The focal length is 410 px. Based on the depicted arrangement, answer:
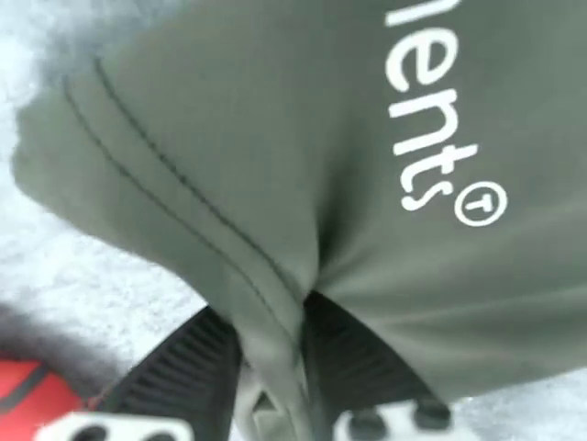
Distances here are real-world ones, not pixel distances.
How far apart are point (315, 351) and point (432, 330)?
0.208 feet

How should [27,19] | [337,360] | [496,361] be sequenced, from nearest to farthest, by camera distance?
[27,19], [337,360], [496,361]

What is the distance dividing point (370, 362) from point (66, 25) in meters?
0.091

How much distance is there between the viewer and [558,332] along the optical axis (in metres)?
0.147

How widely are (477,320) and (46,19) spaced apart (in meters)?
0.148

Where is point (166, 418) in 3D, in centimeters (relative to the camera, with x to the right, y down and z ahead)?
(-2.4, 3.7, 7.9)

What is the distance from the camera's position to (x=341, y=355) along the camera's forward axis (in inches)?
3.79

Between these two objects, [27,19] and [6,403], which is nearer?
[27,19]

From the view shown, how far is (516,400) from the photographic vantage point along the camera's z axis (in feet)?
0.579

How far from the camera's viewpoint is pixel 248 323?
0.110 metres

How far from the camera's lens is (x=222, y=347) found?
0.101 m

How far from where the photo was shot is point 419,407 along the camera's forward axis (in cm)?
7.7

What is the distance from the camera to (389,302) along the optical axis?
0.136 m

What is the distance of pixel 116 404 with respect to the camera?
0.265ft

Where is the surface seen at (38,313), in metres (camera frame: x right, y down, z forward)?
(-0.070, 0.026, 0.116)

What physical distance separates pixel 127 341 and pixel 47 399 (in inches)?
0.99

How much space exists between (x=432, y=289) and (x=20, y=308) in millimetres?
123

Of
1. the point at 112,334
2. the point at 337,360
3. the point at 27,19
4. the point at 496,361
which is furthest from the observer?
the point at 496,361

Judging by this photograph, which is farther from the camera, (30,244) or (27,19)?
(30,244)

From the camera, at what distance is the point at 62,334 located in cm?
12.2

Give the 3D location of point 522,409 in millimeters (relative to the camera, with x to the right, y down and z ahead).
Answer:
(101, 82, 182)

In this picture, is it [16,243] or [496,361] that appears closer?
[16,243]

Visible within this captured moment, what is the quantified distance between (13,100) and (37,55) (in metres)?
0.011
